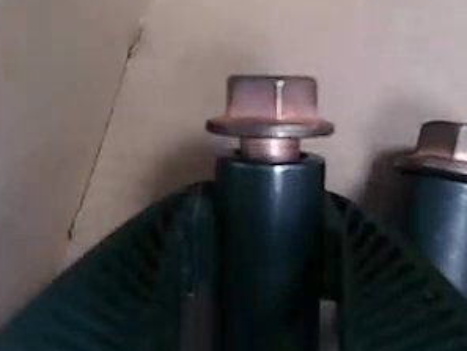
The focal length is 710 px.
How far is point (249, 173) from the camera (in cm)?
12.2
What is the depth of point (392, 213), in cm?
14.5
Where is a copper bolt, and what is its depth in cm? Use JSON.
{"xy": [269, 107], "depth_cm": 12.4}
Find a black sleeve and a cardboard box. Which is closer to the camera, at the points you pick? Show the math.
Black sleeve: pixel (266, 273), depth ~ 12.1 cm
Cardboard box: pixel (90, 60), depth ~ 14.8 cm
Depths: 12.1 < 14.8
Closer to the camera: black sleeve
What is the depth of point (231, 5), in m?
0.164
